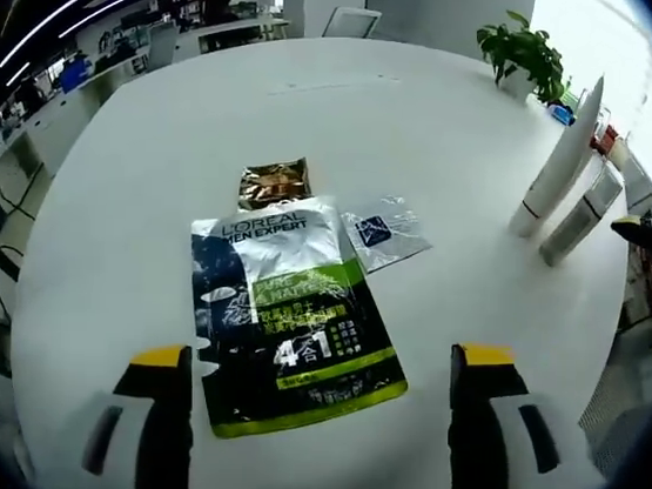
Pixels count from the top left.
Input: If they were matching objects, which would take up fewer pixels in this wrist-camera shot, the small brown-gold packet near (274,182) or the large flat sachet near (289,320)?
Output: the small brown-gold packet
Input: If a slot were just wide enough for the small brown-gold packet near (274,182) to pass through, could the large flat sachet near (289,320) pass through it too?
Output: no
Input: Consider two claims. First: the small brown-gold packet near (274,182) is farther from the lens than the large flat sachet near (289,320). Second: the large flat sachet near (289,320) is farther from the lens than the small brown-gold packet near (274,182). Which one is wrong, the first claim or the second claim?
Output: the second claim
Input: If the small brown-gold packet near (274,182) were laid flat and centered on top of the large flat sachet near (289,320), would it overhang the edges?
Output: no
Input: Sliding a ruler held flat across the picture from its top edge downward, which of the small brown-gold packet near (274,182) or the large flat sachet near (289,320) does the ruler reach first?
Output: the small brown-gold packet
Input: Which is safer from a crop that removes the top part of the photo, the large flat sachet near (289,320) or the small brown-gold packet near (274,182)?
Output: the large flat sachet
